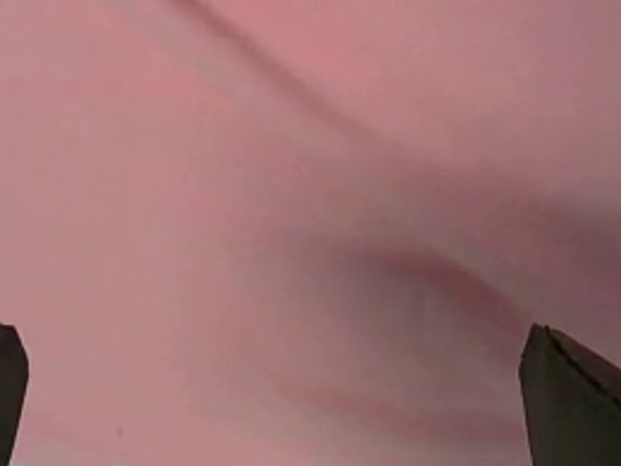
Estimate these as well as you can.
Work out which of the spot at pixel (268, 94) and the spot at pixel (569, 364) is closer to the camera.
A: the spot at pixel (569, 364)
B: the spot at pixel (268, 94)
A
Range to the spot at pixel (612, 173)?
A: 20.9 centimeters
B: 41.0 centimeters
A
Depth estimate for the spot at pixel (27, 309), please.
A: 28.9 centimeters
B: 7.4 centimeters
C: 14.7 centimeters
A
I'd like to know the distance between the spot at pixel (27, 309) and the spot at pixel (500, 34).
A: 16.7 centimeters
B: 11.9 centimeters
A
